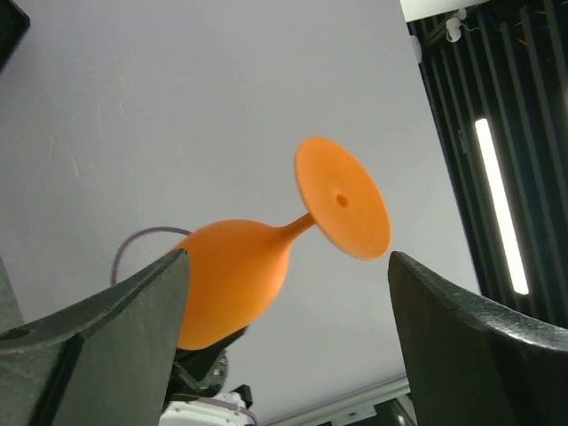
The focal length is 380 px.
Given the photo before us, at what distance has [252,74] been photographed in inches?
31.73

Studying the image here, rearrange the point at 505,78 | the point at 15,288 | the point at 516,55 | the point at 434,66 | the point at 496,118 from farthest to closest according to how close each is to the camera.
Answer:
1. the point at 434,66
2. the point at 496,118
3. the point at 505,78
4. the point at 516,55
5. the point at 15,288

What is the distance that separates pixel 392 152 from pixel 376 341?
1.397 feet

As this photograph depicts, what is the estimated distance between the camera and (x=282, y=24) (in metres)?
0.808

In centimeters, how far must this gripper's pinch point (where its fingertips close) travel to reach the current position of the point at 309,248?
68.9

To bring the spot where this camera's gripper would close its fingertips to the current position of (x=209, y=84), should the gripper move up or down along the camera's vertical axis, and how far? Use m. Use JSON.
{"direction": "up", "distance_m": 0.285}

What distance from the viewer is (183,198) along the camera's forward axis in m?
0.801

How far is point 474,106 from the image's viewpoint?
8.026 feet

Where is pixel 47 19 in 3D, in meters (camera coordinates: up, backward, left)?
(0.384, -0.768, 0.469)

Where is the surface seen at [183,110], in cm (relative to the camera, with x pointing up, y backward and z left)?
(21.1, -79.6, 20.7)

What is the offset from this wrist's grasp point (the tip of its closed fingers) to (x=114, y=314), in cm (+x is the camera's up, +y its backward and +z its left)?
(-0.4, 6.0, 4.2)

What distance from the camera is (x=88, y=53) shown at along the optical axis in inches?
30.57

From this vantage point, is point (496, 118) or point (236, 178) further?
point (496, 118)

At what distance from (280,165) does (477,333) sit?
2.464 feet

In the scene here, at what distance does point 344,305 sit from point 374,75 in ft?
1.670

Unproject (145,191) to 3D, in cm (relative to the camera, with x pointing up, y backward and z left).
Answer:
(4.5, -79.5, 28.3)

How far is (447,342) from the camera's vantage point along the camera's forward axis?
0.093 meters

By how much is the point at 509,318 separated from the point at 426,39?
2.936m

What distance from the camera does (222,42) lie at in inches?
31.45

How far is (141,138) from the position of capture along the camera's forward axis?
791 mm

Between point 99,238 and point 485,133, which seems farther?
point 485,133

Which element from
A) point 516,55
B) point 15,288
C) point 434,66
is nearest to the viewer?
point 15,288

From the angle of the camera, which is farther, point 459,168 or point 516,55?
point 459,168

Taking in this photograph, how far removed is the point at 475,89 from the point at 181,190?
2291 mm

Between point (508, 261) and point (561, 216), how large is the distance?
21.18 inches

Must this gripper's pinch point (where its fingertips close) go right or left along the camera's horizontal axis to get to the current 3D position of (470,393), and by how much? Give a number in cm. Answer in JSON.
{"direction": "right", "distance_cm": 3.8}

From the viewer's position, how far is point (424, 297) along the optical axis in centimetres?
10.8
